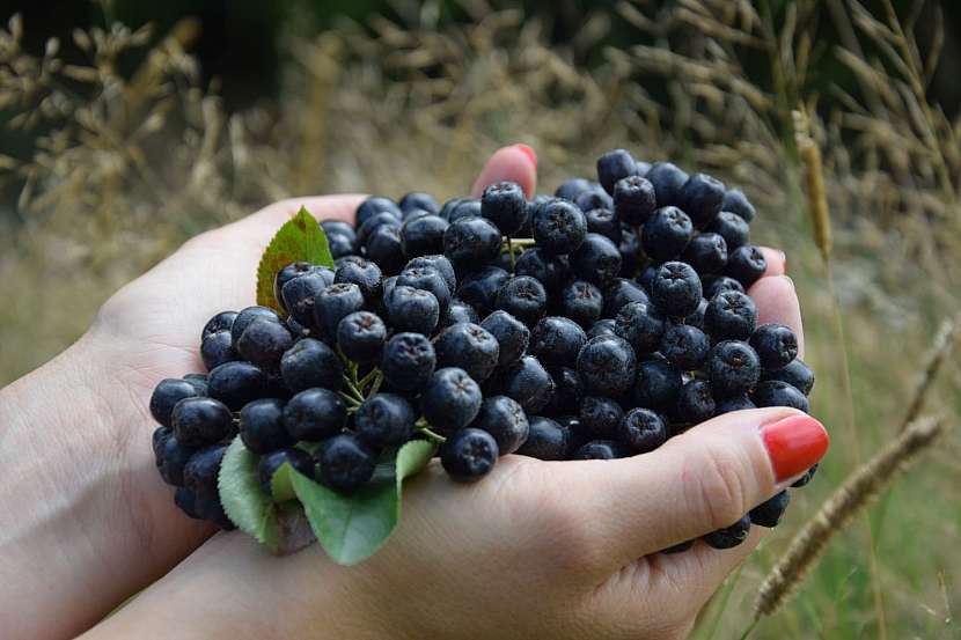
- length estimate for the pile of dark berries (millimeters): 165
- depth reading for the pile of dark berries (millimeters): 377
